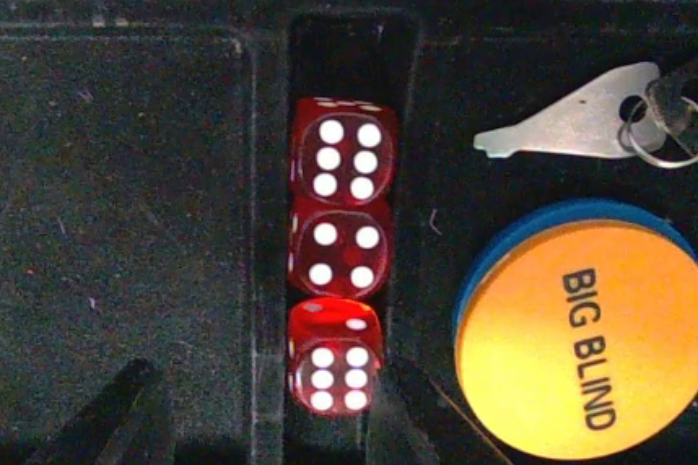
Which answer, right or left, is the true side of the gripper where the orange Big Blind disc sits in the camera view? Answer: Right.
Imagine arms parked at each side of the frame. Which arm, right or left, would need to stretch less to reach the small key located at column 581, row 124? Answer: Right.
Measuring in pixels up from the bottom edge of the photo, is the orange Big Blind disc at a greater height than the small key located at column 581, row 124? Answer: No.
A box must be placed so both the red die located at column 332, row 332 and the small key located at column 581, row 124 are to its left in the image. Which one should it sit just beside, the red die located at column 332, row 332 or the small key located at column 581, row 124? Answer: The small key.
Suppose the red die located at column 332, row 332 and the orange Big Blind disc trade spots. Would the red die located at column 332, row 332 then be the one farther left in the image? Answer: No.
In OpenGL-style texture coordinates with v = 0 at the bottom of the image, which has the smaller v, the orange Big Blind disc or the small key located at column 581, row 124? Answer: The orange Big Blind disc.
